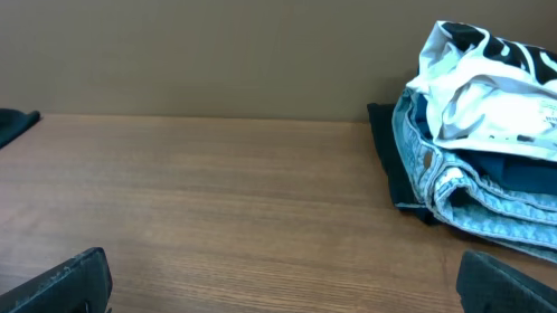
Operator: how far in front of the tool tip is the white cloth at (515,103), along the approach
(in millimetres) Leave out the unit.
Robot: 257
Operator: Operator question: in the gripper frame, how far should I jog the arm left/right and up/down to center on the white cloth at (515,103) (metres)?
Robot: 0.213 to the right; 0.045 down
